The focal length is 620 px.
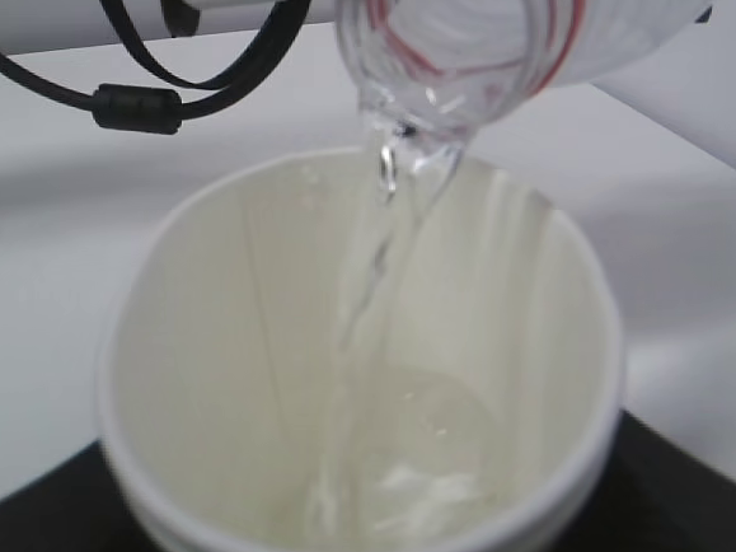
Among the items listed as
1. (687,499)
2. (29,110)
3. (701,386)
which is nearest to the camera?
(687,499)

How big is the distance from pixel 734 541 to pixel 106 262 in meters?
0.320

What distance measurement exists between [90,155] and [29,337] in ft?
0.613

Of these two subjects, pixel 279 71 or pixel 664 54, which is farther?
pixel 279 71

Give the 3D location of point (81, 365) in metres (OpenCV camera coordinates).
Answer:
(-0.121, 0.038, 0.271)

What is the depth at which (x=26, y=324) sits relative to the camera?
0.962ft

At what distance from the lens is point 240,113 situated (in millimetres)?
482

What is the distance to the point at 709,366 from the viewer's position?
0.255m

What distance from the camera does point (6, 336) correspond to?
28.7 cm

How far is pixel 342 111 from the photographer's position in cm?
48.1

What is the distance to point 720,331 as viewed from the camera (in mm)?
271

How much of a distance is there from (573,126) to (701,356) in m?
0.228

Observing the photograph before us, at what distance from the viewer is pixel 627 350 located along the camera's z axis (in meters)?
0.265

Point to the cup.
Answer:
(351, 400)

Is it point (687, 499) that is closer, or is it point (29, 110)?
point (687, 499)

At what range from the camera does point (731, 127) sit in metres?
0.389

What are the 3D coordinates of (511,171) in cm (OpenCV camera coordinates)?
(9.1, -6.7, 39.3)

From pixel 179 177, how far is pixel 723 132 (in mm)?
351
